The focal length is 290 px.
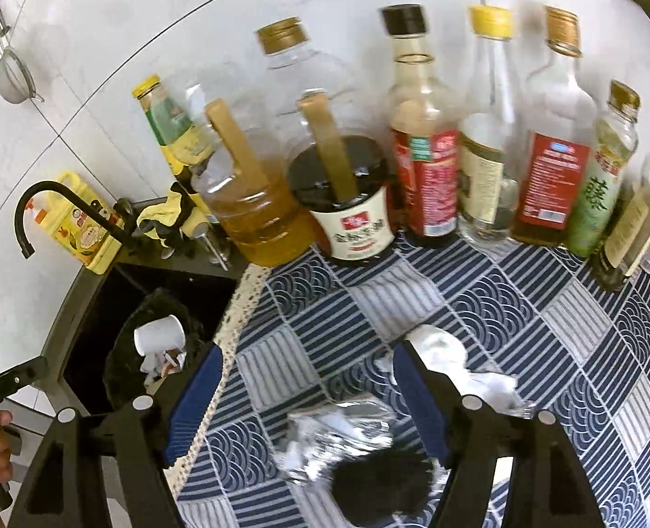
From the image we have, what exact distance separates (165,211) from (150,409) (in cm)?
47.9

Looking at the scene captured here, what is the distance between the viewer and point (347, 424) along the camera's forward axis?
18.5 centimetres

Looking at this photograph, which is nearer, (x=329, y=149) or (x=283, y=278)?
(x=329, y=149)

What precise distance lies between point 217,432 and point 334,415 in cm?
15.2

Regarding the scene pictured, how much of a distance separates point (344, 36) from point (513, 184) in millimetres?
207

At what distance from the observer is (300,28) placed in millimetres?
157

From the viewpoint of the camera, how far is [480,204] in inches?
9.47

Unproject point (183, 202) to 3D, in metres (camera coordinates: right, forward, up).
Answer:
(-0.246, 0.448, 0.110)

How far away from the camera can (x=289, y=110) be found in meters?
0.192

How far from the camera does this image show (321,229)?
0.287 meters

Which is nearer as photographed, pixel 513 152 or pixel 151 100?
pixel 513 152

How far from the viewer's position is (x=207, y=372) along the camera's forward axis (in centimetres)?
9.2

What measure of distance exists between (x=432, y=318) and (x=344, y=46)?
0.277 meters

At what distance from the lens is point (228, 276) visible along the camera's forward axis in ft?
1.256

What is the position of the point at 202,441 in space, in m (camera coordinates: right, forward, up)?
(-0.132, 0.250, -0.196)

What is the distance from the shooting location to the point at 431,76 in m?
0.169

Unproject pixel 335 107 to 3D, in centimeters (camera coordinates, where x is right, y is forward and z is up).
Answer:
(1.0, 21.1, 12.9)

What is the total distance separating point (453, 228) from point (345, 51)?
0.211 metres

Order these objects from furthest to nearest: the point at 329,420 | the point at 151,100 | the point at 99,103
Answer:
the point at 99,103, the point at 151,100, the point at 329,420

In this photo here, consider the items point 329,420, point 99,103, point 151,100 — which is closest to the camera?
point 329,420

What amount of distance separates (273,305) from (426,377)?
0.859ft

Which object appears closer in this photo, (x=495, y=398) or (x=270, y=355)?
(x=495, y=398)

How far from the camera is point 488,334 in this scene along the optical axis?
0.238 meters
